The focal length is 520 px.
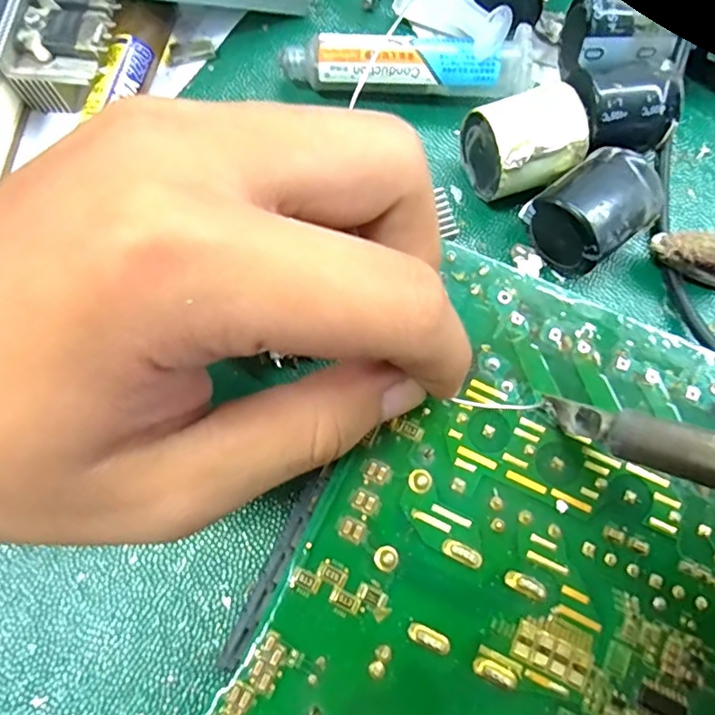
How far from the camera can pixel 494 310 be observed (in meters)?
0.14

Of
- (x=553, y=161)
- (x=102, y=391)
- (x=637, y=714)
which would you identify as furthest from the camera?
(x=553, y=161)

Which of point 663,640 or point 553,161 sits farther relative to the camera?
point 553,161

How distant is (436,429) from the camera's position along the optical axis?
13.3cm

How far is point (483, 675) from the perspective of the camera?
11.5 cm

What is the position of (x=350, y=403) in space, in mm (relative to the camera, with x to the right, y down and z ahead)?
(-1, 9, 108)

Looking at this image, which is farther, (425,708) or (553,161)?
(553,161)

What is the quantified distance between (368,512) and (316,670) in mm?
36

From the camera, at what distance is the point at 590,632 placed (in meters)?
0.12

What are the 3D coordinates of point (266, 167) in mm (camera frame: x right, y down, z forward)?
(-15, -31, 86)

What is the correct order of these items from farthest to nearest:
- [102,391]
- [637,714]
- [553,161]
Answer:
[553,161] → [637,714] → [102,391]

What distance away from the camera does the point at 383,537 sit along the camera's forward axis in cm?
12.5

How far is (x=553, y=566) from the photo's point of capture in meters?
0.12

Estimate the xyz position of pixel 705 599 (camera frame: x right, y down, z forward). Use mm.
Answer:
(80, 56, 121)

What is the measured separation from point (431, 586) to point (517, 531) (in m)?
0.02

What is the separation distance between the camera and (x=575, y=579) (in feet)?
0.40

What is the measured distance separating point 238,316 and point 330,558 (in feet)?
0.24

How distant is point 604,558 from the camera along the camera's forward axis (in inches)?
4.88

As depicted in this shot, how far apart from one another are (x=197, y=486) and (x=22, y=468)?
0.03 m

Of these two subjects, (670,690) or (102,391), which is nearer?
(102,391)

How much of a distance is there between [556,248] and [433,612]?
0.12 meters

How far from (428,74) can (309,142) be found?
0.12 m

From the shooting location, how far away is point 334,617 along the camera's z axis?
11.9cm
